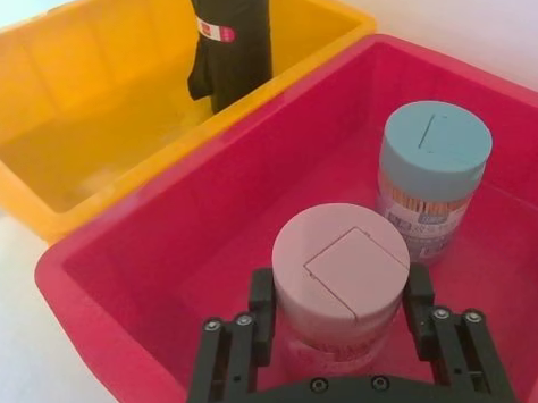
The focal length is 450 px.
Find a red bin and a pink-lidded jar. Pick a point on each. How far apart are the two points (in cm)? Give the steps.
Red bin: pixel (94, 268), depth ≈ 18.5 cm
Pink-lidded jar: pixel (339, 268), depth ≈ 15.6 cm
Difference across the image ≈ 10.1 cm
Depth difference = 18.5 − 15.6 = 2.9 cm
Distance = √(difference across the image² + depth difference²) = √(10.1² + 2.9²) = 10.5 cm
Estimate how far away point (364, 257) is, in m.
0.158
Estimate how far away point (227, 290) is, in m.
0.239
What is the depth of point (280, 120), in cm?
24.0
